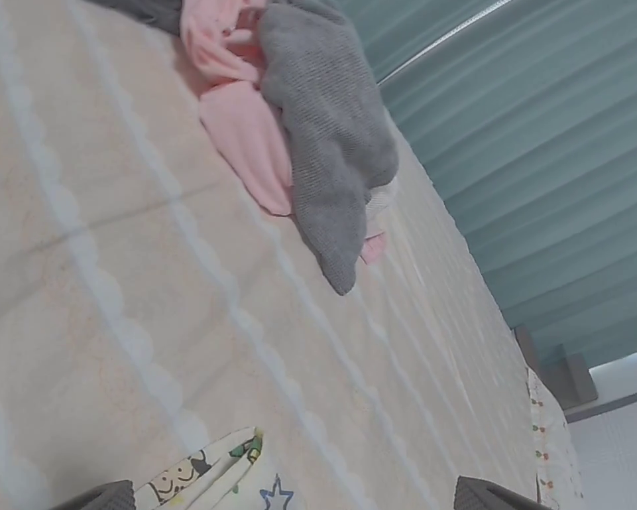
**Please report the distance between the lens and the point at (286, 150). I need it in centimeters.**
29.2 centimeters.

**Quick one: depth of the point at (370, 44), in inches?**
54.0 inches.

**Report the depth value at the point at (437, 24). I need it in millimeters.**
1244 millimeters.

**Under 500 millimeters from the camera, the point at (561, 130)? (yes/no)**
No.

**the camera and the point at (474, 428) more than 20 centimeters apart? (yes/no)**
Yes.

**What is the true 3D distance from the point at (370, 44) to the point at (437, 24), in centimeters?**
28.7 centimeters.

